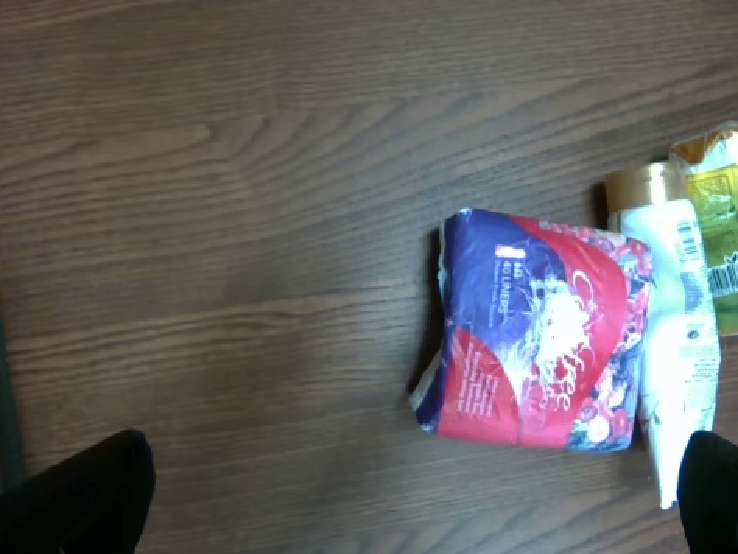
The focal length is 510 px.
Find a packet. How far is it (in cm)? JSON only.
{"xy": [531, 380], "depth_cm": 27.9}
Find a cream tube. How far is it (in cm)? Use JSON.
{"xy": [651, 210], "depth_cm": 31.1}
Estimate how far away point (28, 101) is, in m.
0.329
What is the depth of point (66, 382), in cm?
31.9
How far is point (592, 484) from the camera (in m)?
0.340
